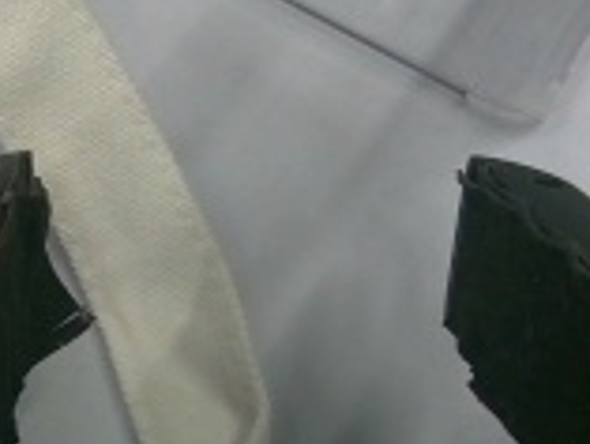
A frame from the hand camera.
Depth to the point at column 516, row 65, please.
Around 153 millimetres.
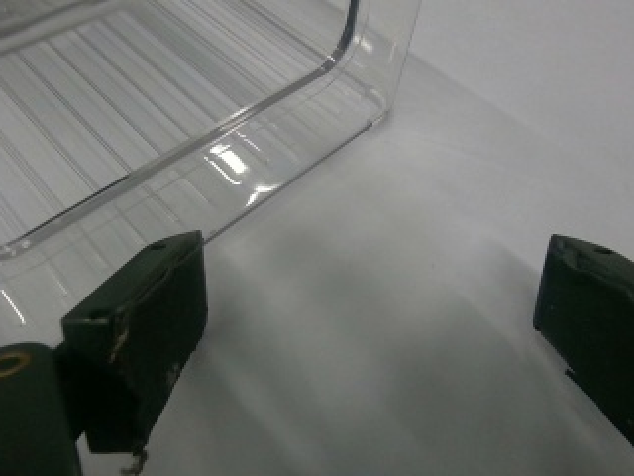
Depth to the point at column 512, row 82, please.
Around 164 millimetres.
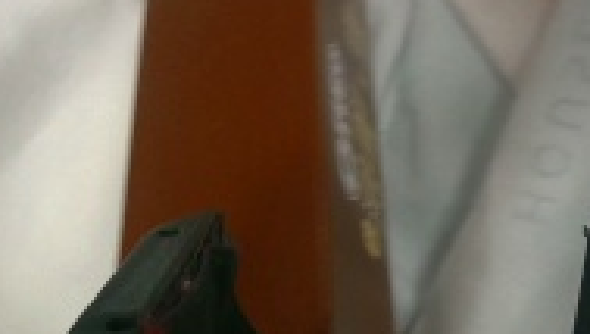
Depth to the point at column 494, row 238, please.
Around 168 millimetres.
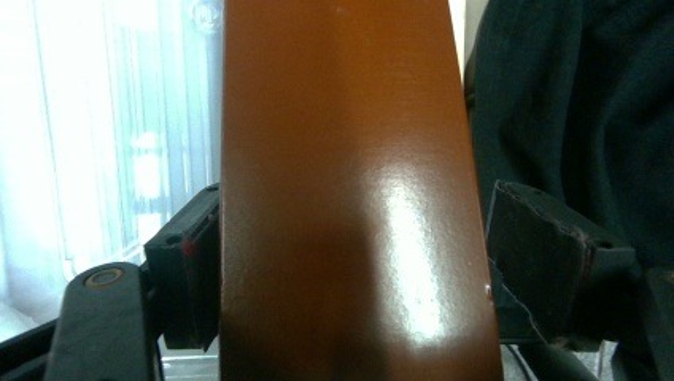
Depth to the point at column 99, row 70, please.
Around 161 millimetres.
